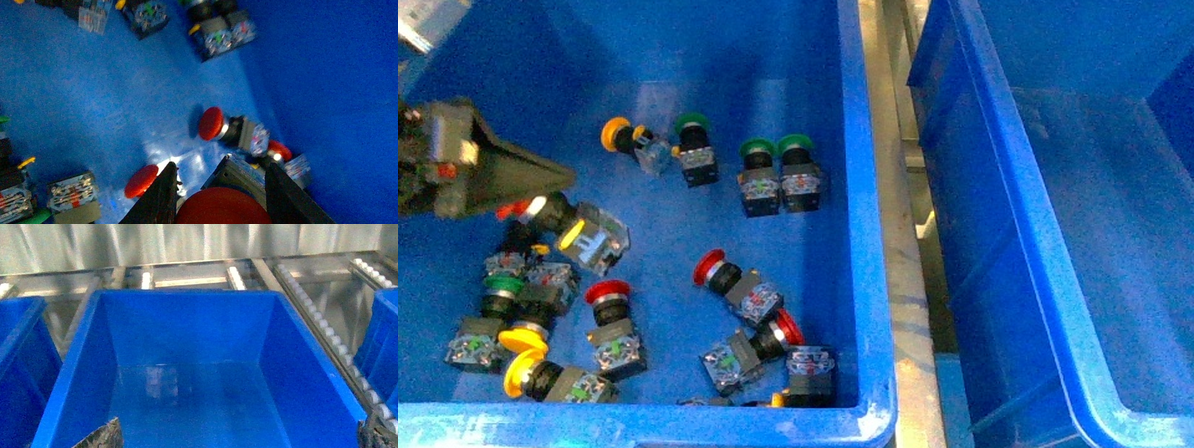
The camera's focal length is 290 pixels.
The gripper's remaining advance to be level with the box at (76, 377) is 0.244 m.
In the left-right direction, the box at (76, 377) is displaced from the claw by 0.189 m to the left.
